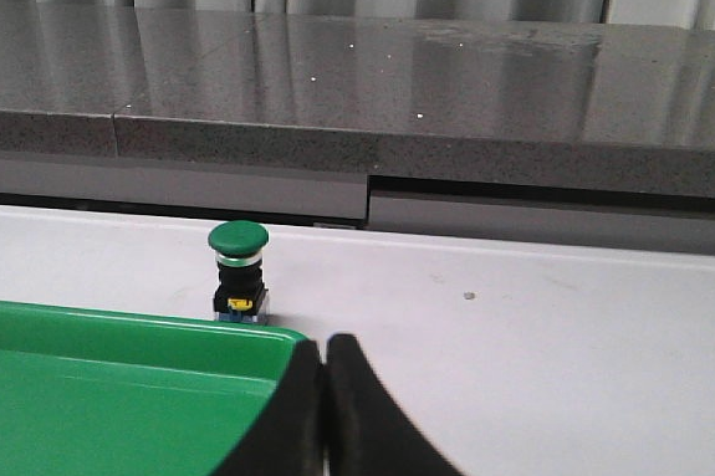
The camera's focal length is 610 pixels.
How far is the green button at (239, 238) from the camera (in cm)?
38.3
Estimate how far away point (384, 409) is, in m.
0.09
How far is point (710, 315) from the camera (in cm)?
45.3
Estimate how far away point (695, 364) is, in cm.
40.3
